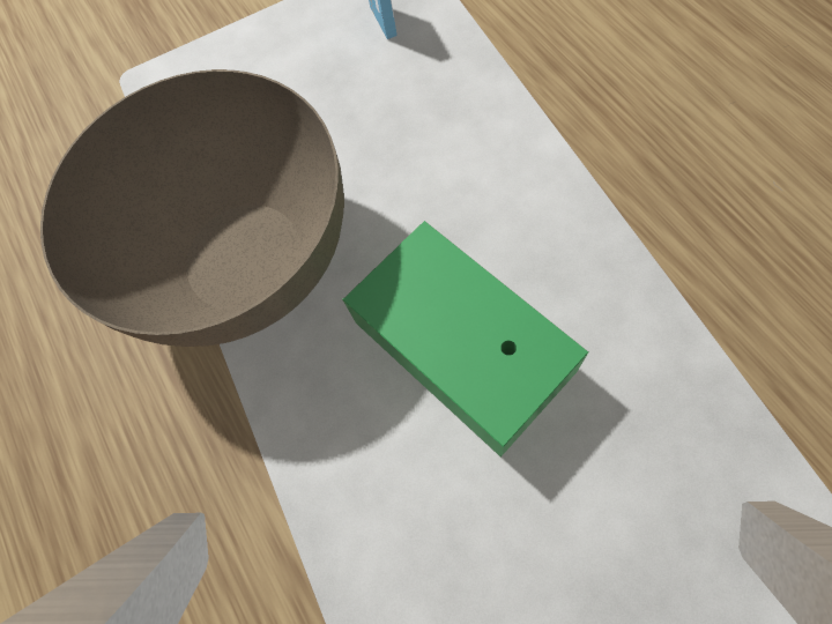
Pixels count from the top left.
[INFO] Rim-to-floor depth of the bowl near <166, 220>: 7.6cm
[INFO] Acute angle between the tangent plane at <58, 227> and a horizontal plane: 86 degrees
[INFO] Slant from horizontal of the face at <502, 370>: 0 degrees
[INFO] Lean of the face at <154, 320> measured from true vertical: 34 degrees
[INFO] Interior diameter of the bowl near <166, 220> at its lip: 15.3cm
